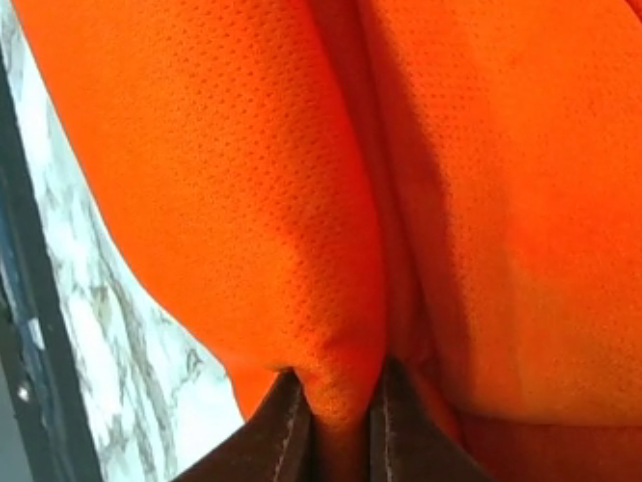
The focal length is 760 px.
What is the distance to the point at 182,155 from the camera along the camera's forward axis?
0.125 m

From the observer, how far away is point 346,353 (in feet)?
0.392

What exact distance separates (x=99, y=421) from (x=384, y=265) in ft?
0.835

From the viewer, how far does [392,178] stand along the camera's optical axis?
139 mm

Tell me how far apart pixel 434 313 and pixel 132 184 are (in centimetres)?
6.0

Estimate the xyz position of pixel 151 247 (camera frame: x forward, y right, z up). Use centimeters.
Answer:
(14.4, -3.1, -0.1)

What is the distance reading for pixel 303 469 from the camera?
0.093m

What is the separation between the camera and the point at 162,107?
0.411ft

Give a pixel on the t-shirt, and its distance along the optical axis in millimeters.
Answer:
[571, 253], 115 millimeters

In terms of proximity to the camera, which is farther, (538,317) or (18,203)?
(18,203)

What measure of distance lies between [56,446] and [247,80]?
349mm

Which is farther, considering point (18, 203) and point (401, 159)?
point (18, 203)

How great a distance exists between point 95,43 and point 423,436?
8.7 cm

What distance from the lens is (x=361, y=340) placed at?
121mm

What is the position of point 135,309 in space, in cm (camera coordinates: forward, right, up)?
(28.1, -6.7, -2.5)

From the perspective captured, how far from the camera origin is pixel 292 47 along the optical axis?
12.0cm

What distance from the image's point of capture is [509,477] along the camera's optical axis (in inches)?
5.34

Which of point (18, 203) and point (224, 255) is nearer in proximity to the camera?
point (224, 255)
